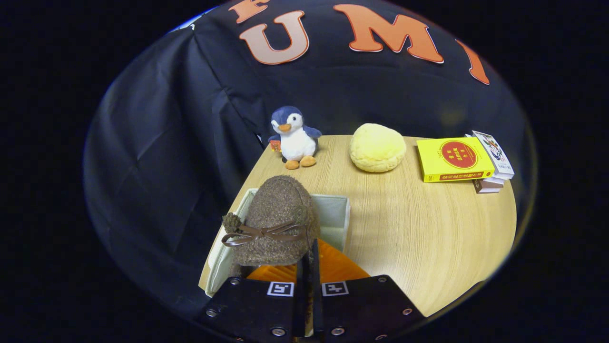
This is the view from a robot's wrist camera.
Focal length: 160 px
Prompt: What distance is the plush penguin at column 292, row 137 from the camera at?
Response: Roughly 0.468 m.

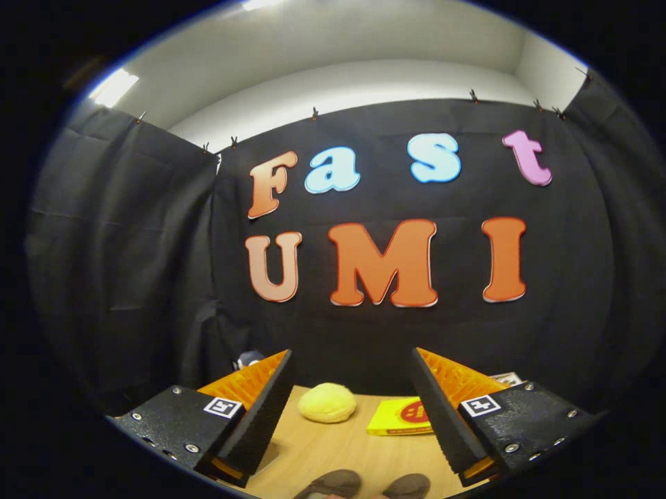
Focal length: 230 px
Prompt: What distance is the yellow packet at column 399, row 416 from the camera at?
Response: Roughly 0.419 m.

